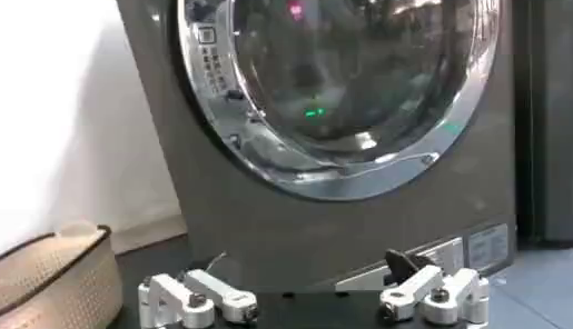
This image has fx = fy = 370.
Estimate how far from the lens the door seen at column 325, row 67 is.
The door seen at column 325, row 67 sits about 63.7 cm away.
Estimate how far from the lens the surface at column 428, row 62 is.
The surface at column 428, row 62 sits about 67.0 cm away.
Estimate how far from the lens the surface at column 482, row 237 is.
The surface at column 482, row 237 sits about 76.4 cm away.
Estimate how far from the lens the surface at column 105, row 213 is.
The surface at column 105, row 213 sits about 135.8 cm away.
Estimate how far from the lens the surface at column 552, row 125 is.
The surface at column 552, row 125 sits about 75.9 cm away.
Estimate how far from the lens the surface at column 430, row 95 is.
The surface at column 430, row 95 sits about 67.1 cm away.
